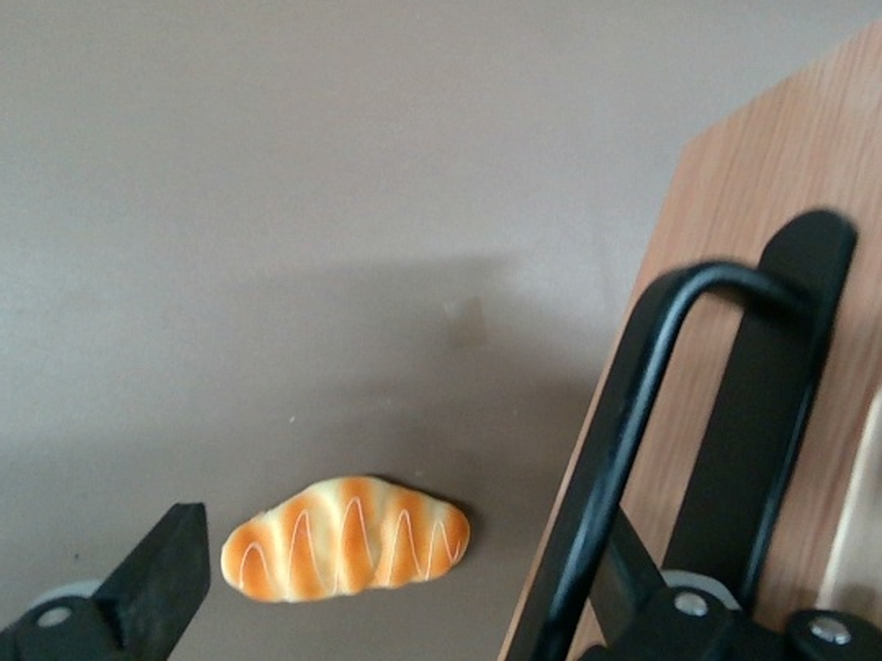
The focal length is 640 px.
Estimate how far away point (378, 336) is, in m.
0.382
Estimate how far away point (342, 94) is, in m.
0.396
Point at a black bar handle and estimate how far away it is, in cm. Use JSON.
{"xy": [629, 432], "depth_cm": 11.6}
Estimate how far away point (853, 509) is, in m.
0.117
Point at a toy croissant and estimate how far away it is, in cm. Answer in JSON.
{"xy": [346, 535], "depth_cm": 33.4}
